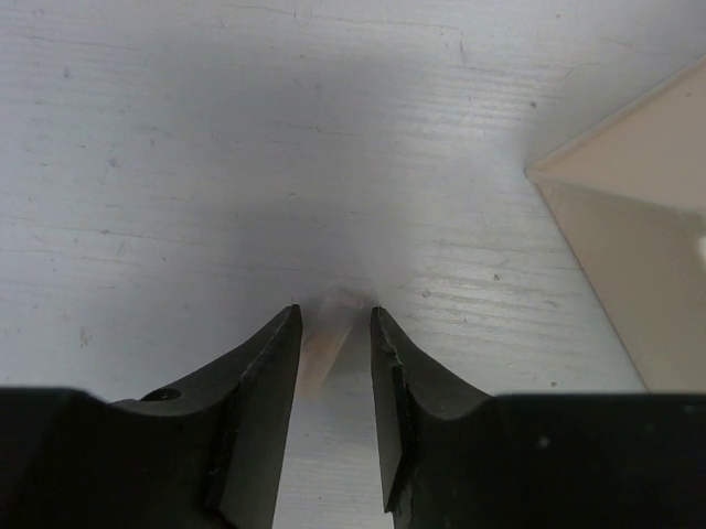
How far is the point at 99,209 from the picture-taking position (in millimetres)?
139

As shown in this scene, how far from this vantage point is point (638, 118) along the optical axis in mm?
122

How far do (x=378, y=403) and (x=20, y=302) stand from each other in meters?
0.131

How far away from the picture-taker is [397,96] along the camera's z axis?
0.128 m

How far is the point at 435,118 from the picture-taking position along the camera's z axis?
13.0 cm

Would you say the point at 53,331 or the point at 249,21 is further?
the point at 53,331

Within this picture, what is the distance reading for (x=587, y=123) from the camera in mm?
131

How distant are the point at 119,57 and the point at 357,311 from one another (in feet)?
0.349

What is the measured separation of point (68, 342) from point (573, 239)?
0.175 meters

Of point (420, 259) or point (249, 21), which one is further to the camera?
point (420, 259)

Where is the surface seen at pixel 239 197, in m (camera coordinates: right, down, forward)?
(-0.036, -0.023, 0.138)

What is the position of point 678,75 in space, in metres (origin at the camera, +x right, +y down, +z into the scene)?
(0.095, -0.057, 0.125)

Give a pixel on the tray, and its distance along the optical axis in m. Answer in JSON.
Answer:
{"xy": [629, 220], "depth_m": 0.088}

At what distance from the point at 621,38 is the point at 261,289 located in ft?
0.438

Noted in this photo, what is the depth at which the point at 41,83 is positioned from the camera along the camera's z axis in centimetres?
12.7

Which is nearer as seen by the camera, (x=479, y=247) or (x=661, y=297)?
(x=661, y=297)

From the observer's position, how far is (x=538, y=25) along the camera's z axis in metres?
0.122

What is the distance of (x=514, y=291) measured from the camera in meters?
0.148
